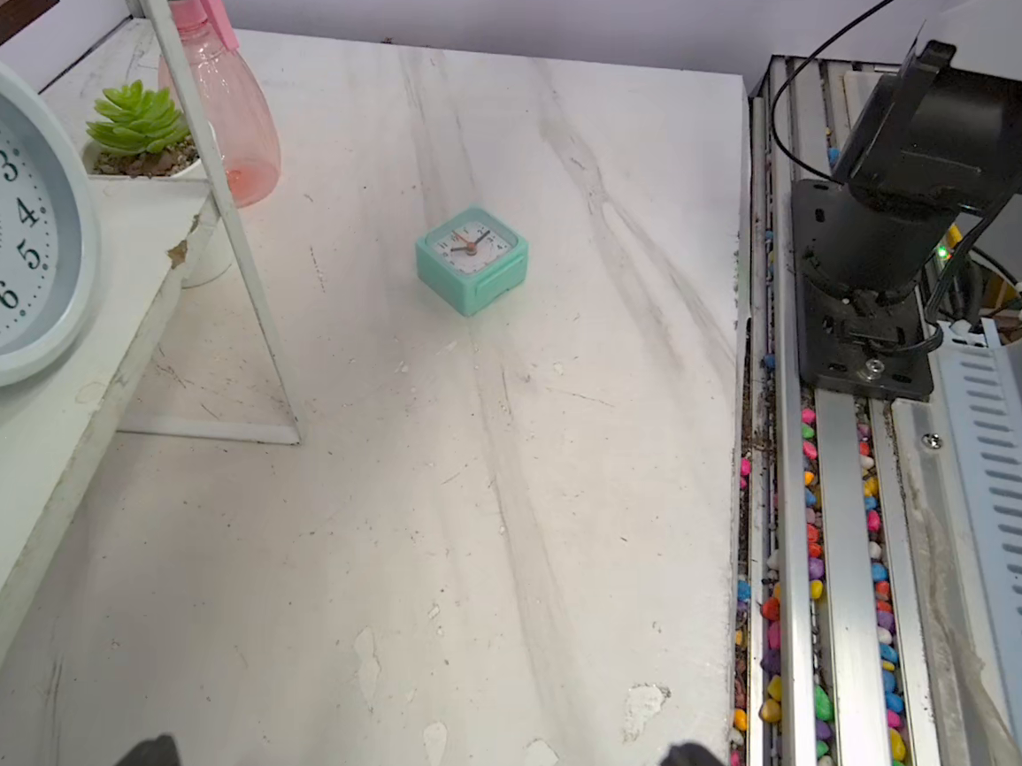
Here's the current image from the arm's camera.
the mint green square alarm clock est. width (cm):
7.1
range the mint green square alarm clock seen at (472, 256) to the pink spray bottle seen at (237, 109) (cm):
22.3
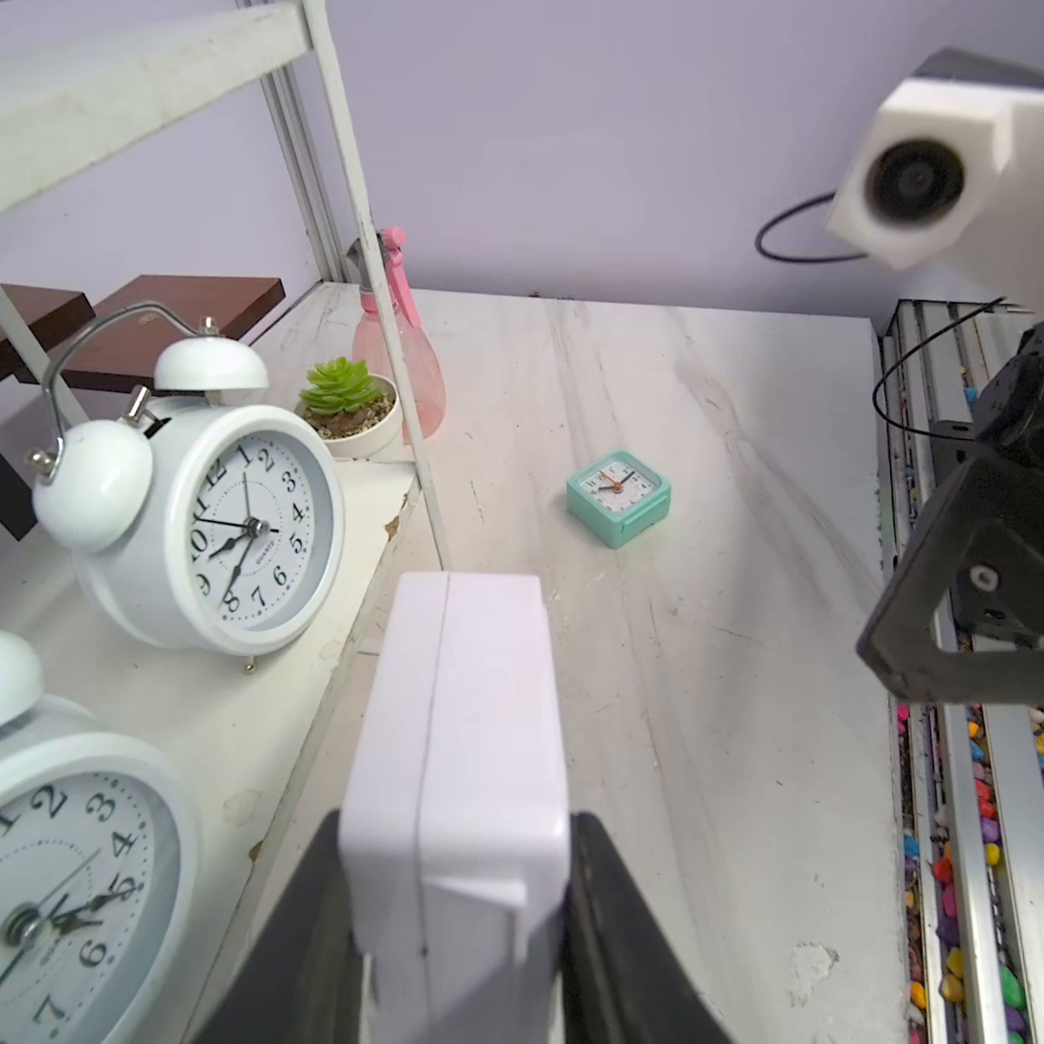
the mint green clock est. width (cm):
7.0
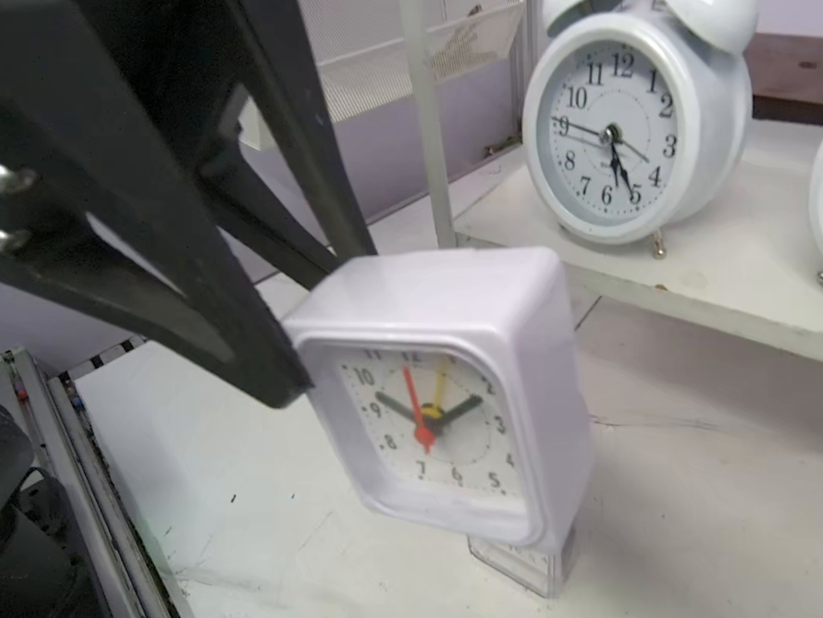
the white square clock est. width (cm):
6.4
